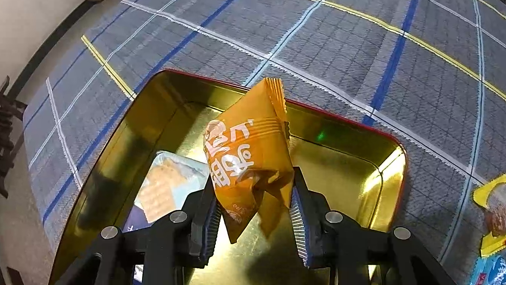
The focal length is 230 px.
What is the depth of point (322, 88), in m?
0.187
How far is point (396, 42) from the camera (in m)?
0.197
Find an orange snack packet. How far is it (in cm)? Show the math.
Location: (246, 148)
Endpoints: (209, 165), (289, 155)
Size in pixels = sqrt((289 - 209)^2 + (165 - 155)^2) = 81 px
True size: about 3.6 cm
Depth = focal length * true size / size in pixels = 230 * 3.6 / 81 = 10.2 cm
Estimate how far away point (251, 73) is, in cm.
20.9
